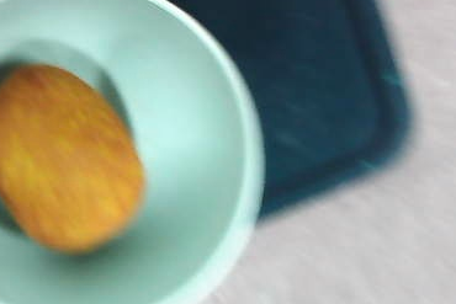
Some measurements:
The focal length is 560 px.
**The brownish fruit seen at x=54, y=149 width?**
About 5.4 cm.

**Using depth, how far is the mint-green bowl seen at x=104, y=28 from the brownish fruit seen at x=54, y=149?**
About 5.3 cm.

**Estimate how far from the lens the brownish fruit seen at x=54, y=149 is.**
About 20.1 cm.

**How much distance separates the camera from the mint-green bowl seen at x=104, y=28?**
About 21.6 cm.

